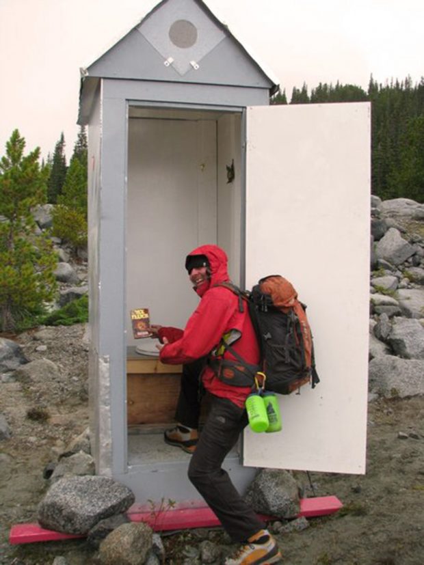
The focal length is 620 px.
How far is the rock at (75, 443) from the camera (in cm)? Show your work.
Opposite edges: (62, 454), (90, 454)
Real span ≈ 28.1 cm
Span in pixels = 90 - 62 = 28 px
Distance = focal length × real span / span in pixels = 620 × 28.1 / 28 = 622.2 cm
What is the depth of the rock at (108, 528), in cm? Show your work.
Opposite edges: (87, 543), (126, 513)
Real span ≈ 33.8 cm
Span in pixels = √((126 - 87)² + (543 - 513)²) = 49 px
Distance = focal length × real span / span in pixels = 620 × 33.8 / 49 = 427.7 cm
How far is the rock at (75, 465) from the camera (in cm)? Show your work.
Opposite edges: (49, 478), (94, 468)
Real span ≈ 40.3 cm
Span in pixels = √((94 - 49)² + (478 - 468)²) = 46 px
Distance = focal length × real span / span in pixels = 620 × 40.3 / 46 = 543.2 cm
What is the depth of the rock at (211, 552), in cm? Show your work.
Opposite edges: (208, 540), (208, 564)
Real span ≈ 17.3 cm
Span in pixels = 564 - 540 = 24 px
Distance = focal length × real span / span in pixels = 620 × 17.3 / 24 = 446.9 cm
